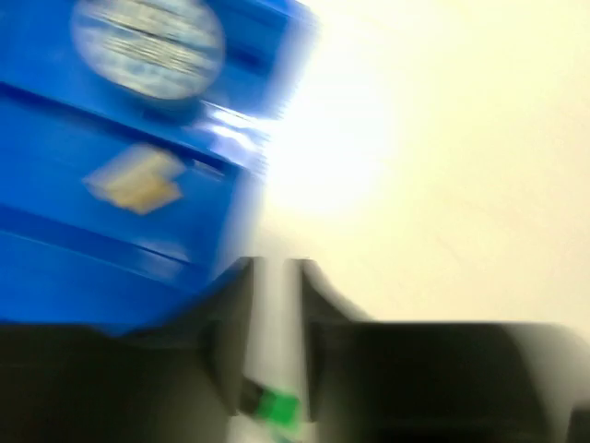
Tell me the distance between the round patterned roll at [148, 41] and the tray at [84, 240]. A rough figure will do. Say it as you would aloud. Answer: Six inches.
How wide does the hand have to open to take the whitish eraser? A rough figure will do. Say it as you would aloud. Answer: Two inches.
